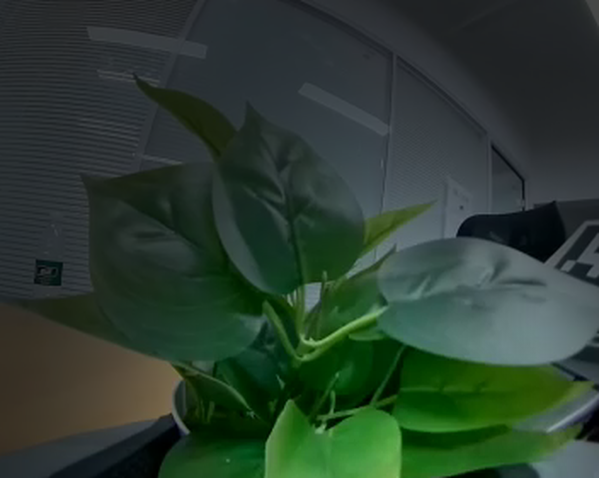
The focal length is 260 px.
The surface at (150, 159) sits 89.5 cm from the camera.
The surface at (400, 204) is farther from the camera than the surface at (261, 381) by 132.7 cm.
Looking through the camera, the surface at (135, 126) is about 88.2 cm away.
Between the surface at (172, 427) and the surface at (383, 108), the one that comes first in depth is the surface at (172, 427).
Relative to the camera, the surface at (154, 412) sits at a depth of 19.5 cm.
